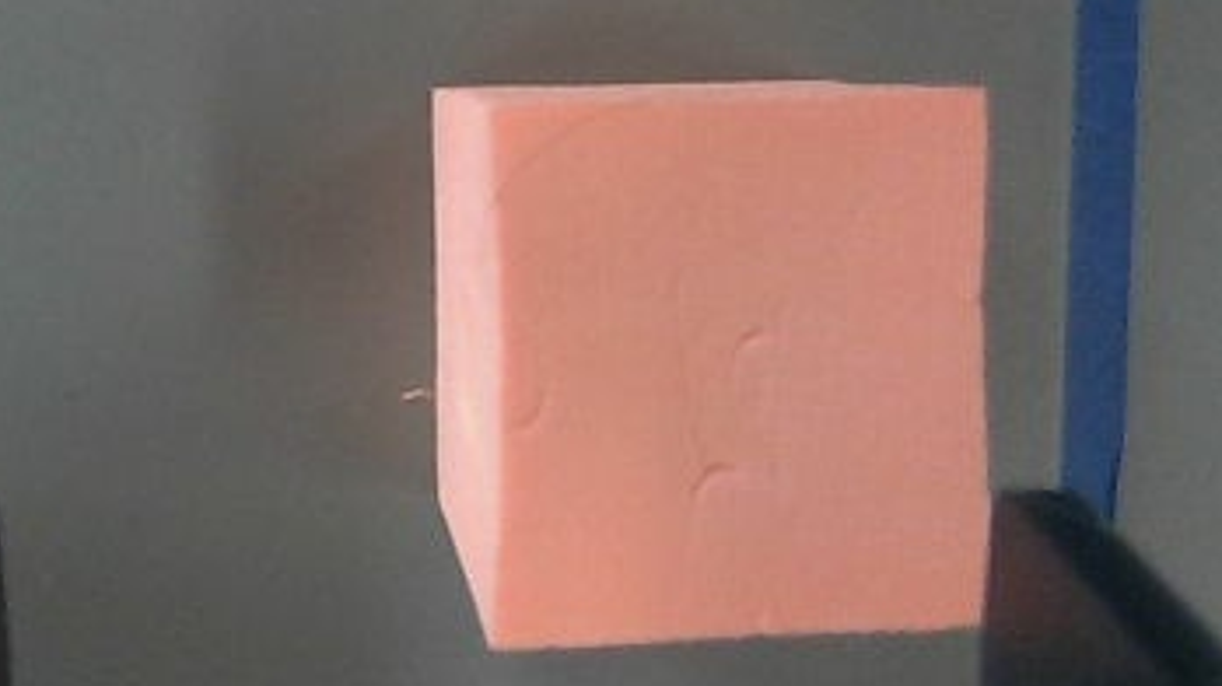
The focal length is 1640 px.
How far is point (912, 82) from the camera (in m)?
0.244
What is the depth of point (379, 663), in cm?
24.7
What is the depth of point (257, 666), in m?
0.246
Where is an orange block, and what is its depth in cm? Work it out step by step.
Pixel: (712, 414)
Edge pixels: (710, 85), (710, 635)
Size in pixels = 635 - 85 = 550 px
Real size ≈ 6.2 cm
Distance = focal length · real size / size in pixels = 1640 · 6.2 / 550 = 18.5 cm
